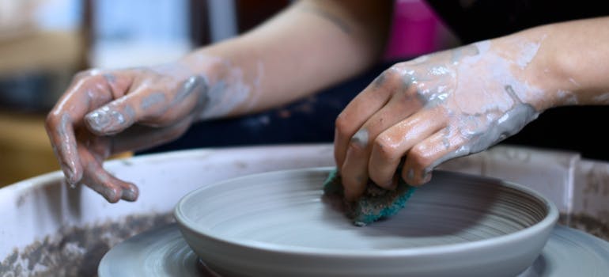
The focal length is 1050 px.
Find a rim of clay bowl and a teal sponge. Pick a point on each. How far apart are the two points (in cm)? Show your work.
Rim of clay bowl: pixel (373, 252), depth ≈ 55.9 cm
Teal sponge: pixel (369, 199), depth ≈ 67.3 cm
Difference in the image plane ≈ 2.2 cm
Depth difference = 67.3 - 55.9 = 11.4 cm
Distance = √(difference in the image plane² + depth difference²) = √(2.2² + 11.4²) = 11.6 cm
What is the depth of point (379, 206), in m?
0.670
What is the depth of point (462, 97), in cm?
64.3
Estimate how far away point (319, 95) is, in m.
0.935
